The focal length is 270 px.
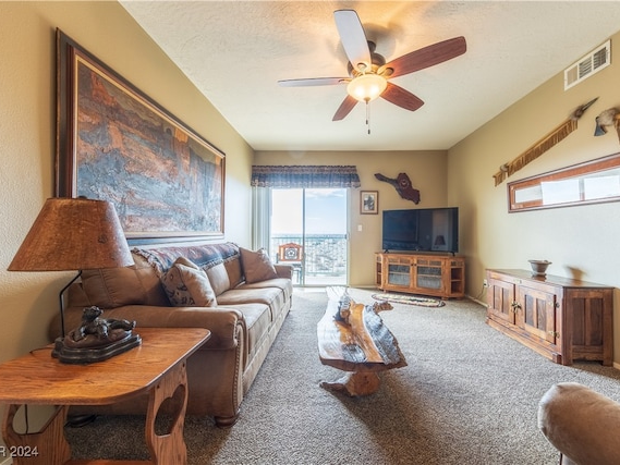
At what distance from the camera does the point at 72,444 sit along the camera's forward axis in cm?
138

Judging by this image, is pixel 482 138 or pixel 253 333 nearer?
pixel 253 333

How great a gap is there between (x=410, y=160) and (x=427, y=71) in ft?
8.35

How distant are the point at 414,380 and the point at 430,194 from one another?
3.77m

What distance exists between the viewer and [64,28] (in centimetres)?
153

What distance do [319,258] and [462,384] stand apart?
12.7 feet

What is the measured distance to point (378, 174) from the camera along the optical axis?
4857mm

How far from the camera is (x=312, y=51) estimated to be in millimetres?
2223

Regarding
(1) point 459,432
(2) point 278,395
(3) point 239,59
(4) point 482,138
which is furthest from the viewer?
(4) point 482,138

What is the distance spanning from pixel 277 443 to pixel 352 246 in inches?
151

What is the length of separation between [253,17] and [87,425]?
8.76ft

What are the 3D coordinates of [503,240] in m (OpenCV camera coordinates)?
(2.48, 0.10, 3.25)

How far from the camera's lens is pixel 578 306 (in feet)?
6.46

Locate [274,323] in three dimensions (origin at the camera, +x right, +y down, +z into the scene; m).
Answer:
(-0.31, 0.82, 2.42)

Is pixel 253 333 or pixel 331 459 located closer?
pixel 331 459

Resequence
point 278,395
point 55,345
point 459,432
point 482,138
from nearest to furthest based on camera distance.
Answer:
1. point 55,345
2. point 459,432
3. point 278,395
4. point 482,138

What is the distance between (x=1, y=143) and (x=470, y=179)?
4801mm

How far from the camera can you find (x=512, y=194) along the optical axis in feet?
10.0

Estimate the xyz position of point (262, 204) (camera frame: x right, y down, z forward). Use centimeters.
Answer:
(-86, -52, 501)

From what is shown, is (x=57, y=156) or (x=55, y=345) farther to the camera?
(x=57, y=156)

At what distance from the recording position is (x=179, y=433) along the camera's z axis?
44.7 inches

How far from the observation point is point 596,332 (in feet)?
6.44

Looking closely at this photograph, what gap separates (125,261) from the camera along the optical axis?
1076 mm
